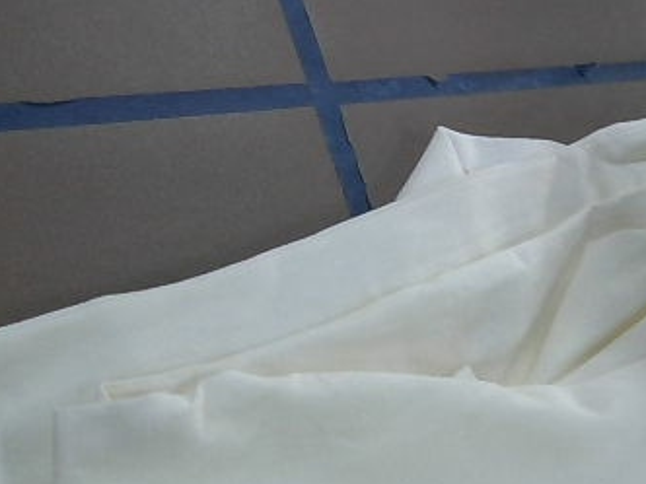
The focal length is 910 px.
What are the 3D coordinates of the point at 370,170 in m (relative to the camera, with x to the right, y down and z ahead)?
(0.017, -0.025, 0.316)

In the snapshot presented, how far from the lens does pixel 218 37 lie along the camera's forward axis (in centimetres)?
32.5

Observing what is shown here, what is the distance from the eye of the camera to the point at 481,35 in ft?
1.220

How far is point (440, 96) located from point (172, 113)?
0.344 ft

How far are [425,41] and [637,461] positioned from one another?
17.9 cm

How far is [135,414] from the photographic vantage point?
0.242 metres

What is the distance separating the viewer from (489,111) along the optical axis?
35.1cm

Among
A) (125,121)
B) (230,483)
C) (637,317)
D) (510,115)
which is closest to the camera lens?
(230,483)

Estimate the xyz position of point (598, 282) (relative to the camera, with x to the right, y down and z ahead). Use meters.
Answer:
(0.100, 0.015, 0.321)

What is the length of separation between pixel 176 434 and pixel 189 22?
0.152m

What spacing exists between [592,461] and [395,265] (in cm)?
9.0

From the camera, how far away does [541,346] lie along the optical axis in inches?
11.88

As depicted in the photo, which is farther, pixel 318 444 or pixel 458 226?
pixel 458 226

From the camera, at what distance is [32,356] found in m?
0.248

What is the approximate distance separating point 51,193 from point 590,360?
0.183 meters

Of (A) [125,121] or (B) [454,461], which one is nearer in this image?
(B) [454,461]

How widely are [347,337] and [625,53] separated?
0.699ft

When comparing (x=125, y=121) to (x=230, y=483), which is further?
(x=125, y=121)

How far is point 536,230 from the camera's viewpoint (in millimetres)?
316

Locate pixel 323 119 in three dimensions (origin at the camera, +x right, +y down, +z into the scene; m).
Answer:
(0.000, -0.044, 0.322)

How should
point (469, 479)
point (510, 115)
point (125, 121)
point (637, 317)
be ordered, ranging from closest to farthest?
point (469, 479) < point (125, 121) < point (637, 317) < point (510, 115)

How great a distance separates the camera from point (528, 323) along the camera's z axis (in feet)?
0.993

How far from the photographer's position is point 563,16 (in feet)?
1.299
